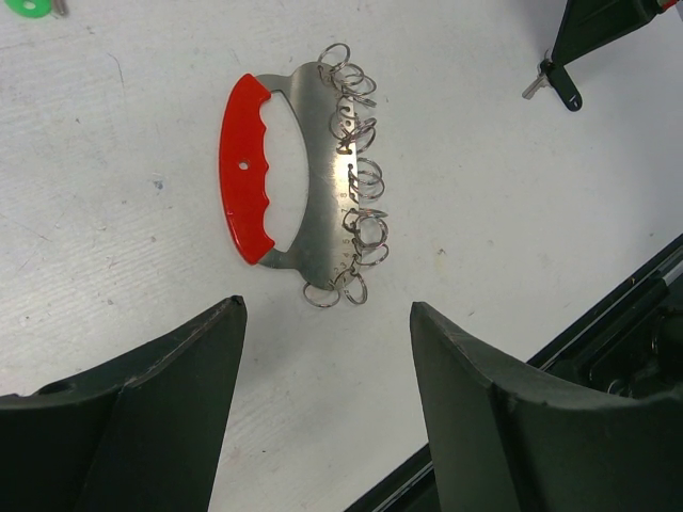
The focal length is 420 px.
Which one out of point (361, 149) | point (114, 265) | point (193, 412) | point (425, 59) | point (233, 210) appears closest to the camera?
point (193, 412)

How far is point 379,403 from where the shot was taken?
268 millimetres

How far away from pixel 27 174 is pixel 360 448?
0.788ft

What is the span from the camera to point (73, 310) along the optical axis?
0.694 ft

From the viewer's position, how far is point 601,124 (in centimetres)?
38.2

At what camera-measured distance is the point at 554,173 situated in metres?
0.35

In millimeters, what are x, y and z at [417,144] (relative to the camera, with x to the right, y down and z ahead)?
(57, -84, 303)

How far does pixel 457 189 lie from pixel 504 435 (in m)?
0.27

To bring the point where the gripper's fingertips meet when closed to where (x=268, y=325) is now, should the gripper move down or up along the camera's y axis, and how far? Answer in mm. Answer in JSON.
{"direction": "down", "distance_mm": 21}

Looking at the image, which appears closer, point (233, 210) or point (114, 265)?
point (114, 265)

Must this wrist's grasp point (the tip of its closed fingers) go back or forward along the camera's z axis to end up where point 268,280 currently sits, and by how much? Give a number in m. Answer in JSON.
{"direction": "forward", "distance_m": 0.101}

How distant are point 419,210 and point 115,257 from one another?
194mm

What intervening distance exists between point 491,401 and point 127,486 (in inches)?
2.52

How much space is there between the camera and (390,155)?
0.962ft

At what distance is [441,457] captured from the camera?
0.10 m

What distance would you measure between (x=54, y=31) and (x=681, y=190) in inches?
21.06

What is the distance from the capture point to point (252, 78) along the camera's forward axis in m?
0.26

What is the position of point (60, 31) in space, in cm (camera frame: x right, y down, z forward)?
(-15.1, -12.4, 22.5)

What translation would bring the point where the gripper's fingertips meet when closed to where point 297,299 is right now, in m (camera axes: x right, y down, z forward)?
(-0.021, 0.006, 0.107)

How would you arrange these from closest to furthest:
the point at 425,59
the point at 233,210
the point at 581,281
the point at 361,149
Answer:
the point at 233,210 < the point at 361,149 < the point at 425,59 < the point at 581,281

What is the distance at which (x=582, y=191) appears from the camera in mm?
361

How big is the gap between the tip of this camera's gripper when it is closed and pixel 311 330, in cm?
11.1

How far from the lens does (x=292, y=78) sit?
10.68 inches

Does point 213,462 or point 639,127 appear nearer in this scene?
point 213,462

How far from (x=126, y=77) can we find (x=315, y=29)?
127 mm

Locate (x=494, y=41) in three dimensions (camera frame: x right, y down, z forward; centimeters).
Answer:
(12.9, -18.2, 34.5)

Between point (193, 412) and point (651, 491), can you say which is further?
point (193, 412)
